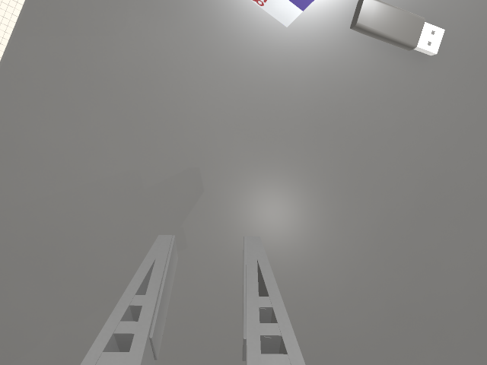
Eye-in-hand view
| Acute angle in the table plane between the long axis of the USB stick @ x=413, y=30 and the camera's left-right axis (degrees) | 16 |
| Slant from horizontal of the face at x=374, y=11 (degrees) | 0 |
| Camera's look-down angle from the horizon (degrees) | 78 |
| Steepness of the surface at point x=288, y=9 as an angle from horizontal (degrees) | 90 |
